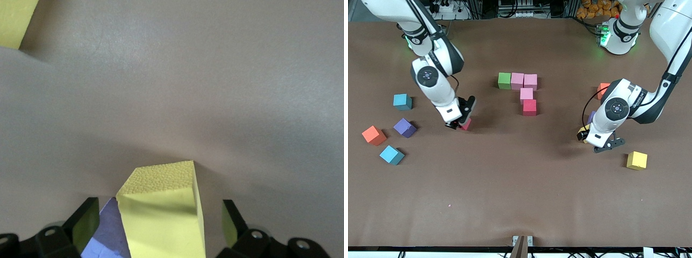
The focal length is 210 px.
Of the spot at 32,223 and the spot at 294,197, the camera is farther from the spot at 32,223.
Of the spot at 178,88 and the yellow block at pixel 160,215, the camera is farther from the spot at 178,88.
Of the spot at 81,226 and the spot at 197,250, the camera is farther from the spot at 197,250.
In camera coordinates, the purple block at pixel 108,236 has a depth of 17.6 cm.
The image puts the spot at 289,130 at a depth of 19.2 cm.
The estimated depth of the spot at 335,174 from the camera is 19.7 cm.
